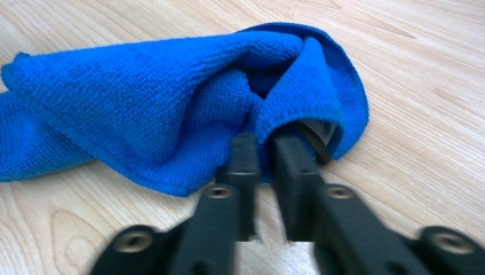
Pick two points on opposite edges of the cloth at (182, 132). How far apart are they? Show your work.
Actual span ≈ 7.3 cm
Endpoints: (171, 39), (190, 193)
Span in the image = √((190 − 171)² + (193 − 39)²) = 155 px
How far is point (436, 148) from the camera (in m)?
0.152
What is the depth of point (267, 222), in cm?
12.8
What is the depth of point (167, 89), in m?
0.091
